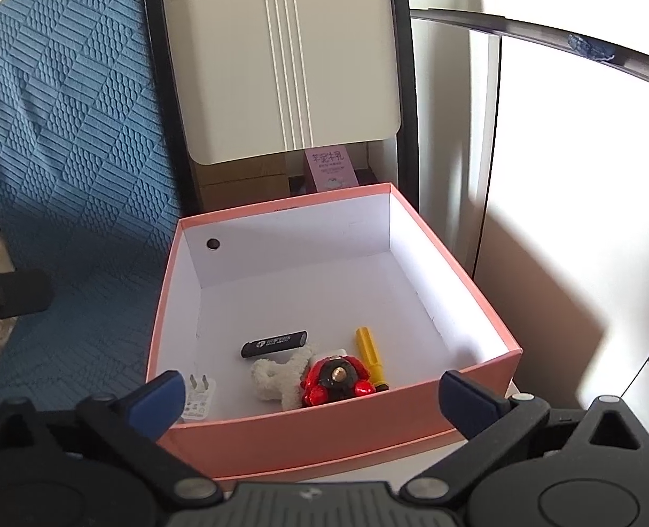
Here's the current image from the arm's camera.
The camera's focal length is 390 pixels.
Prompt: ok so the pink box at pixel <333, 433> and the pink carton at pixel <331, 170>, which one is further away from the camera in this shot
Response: pink carton

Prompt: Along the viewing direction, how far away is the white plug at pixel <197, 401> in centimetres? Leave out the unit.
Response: 34.8

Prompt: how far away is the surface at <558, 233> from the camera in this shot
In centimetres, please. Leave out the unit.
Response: 42.2

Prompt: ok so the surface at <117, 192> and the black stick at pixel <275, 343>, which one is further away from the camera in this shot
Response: surface at <117, 192>

